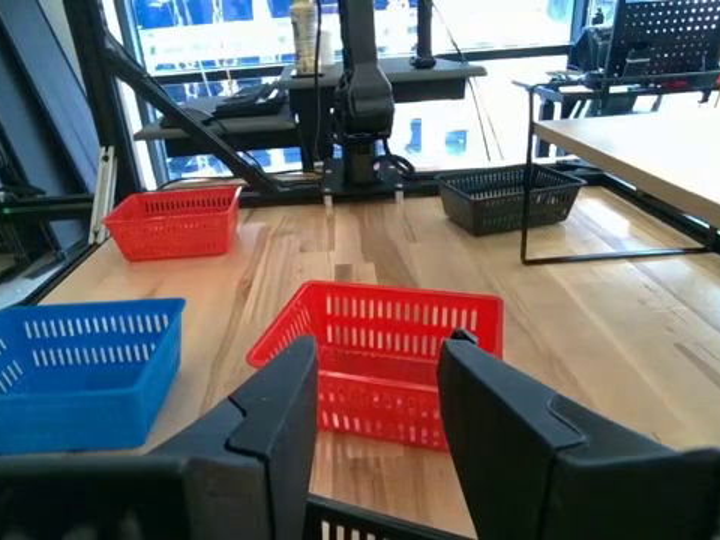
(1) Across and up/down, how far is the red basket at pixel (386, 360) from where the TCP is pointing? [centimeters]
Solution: Right by 3.0 centimeters and down by 14.2 centimeters
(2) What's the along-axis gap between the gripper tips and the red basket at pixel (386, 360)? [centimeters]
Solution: 23.6 centimeters
